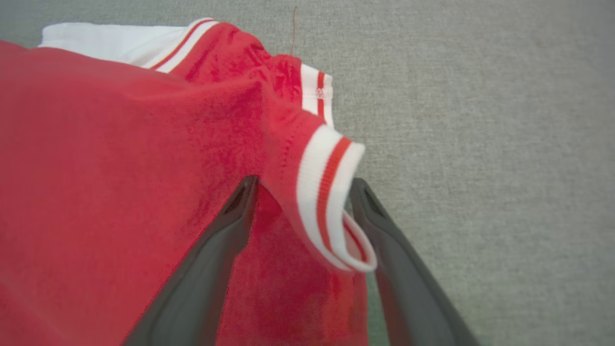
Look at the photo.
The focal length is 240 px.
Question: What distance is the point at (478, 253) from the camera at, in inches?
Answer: 4.0

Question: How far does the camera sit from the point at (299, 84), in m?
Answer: 0.122

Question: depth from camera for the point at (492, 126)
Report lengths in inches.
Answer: 4.8

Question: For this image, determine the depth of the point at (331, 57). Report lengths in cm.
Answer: 13.7

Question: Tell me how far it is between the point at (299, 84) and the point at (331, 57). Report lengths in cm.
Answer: 3.2

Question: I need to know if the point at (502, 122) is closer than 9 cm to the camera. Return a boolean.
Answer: false

